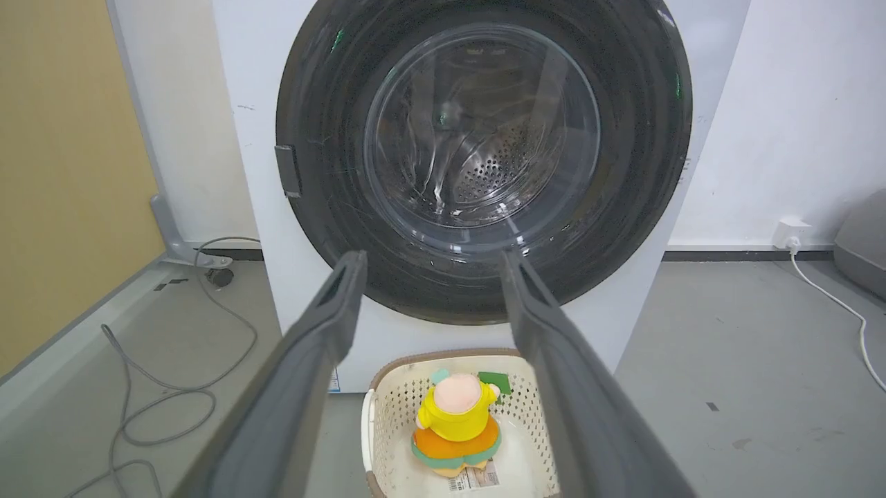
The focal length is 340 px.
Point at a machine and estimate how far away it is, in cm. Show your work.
Pixel: (466, 130)
Endpoints: (250, 196), (683, 196)
Size in pixels = 683 − 250 = 433 px
True size ≈ 60.3 cm
Distance = focal length × true size / size in pixels = 340 × 60.3 / 433 = 47.3 cm
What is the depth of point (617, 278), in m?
0.545
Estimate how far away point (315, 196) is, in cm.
42.7
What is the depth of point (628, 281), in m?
0.549
